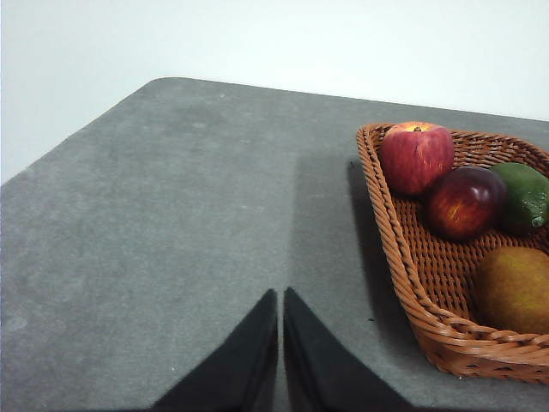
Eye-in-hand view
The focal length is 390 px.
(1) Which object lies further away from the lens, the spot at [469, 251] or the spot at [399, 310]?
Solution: The spot at [469, 251]
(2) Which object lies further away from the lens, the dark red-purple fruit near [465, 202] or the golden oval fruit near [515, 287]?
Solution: The dark red-purple fruit
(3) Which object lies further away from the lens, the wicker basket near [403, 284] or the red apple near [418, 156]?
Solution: The red apple
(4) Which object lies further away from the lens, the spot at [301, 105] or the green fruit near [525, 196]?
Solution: The spot at [301, 105]
